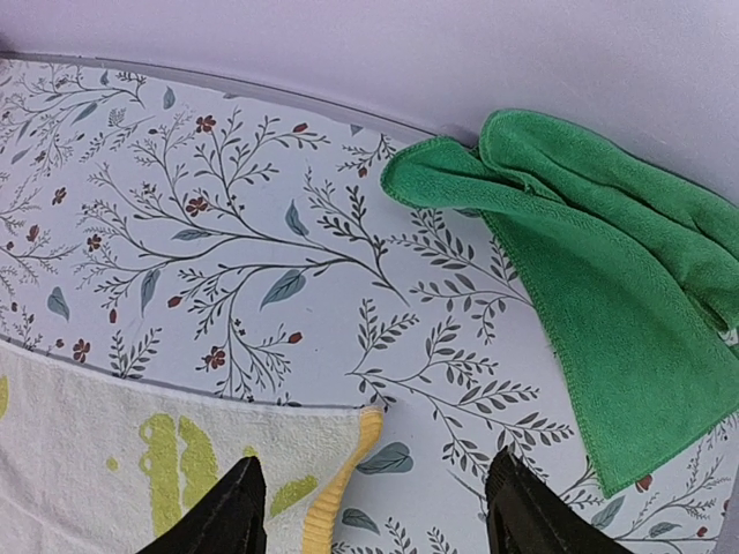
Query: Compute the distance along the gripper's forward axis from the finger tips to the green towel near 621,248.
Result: 5 inches
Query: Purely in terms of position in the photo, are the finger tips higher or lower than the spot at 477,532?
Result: higher
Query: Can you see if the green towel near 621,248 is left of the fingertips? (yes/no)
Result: no
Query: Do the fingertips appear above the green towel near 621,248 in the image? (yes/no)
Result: no
